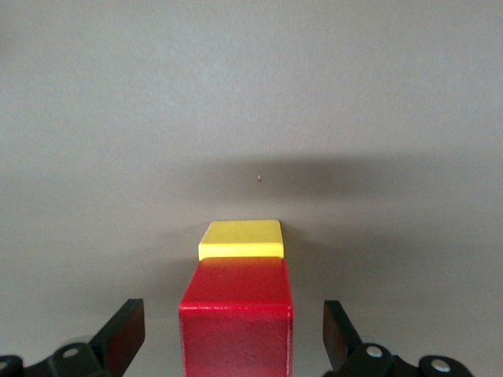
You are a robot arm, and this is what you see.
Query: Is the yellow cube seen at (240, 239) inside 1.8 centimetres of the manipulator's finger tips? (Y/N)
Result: N
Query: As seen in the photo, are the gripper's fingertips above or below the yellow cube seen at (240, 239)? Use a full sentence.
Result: In the photo, the gripper's fingertips are below the yellow cube seen at (240, 239).
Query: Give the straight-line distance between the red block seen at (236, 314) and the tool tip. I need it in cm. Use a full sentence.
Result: The gap from the gripper tips to the red block seen at (236, 314) is around 3.1 centimetres.
